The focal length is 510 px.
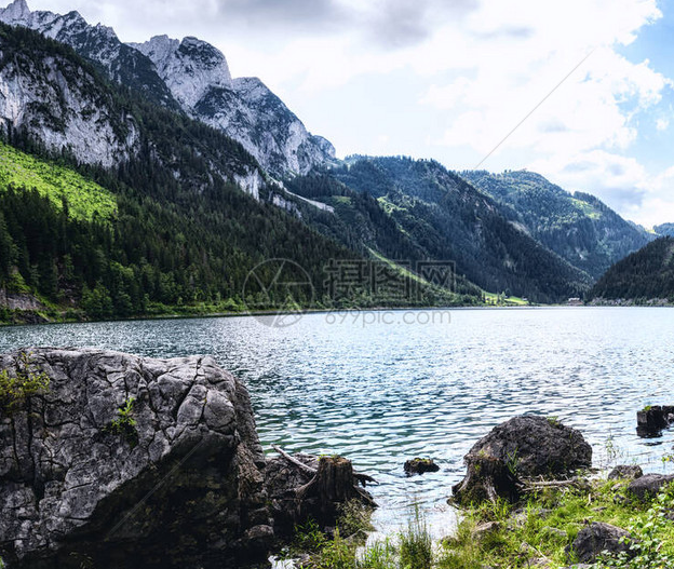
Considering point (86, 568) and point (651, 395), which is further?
point (651, 395)

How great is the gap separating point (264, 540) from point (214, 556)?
1209 mm

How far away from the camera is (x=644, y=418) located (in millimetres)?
25567

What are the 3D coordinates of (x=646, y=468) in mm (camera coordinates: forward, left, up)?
(19359, -12067, -7191)

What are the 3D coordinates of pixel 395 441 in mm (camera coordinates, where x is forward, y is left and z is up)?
(25755, -3030, -8055)

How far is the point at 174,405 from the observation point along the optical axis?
35.4 feet

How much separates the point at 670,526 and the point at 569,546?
2.15m

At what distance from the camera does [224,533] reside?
1133 centimetres

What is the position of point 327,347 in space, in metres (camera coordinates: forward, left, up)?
(75.55, 1.29, -9.48)

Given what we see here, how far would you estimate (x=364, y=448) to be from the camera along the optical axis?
24533 mm

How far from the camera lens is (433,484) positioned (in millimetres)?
19410

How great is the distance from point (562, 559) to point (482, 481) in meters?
6.77

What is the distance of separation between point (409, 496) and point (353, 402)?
699 inches

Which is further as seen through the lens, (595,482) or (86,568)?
(595,482)

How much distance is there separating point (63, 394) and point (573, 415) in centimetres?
2810

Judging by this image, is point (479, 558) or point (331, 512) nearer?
point (479, 558)

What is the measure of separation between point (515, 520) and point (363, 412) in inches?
719

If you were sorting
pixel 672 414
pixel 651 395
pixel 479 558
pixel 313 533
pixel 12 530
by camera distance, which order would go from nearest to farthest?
pixel 12 530 → pixel 479 558 → pixel 313 533 → pixel 672 414 → pixel 651 395

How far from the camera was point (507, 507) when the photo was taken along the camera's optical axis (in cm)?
1569

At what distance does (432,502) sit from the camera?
17485 millimetres

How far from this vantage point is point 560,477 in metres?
17.8

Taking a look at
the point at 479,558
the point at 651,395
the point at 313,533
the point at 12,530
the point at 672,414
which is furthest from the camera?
the point at 651,395

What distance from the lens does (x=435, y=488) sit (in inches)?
745
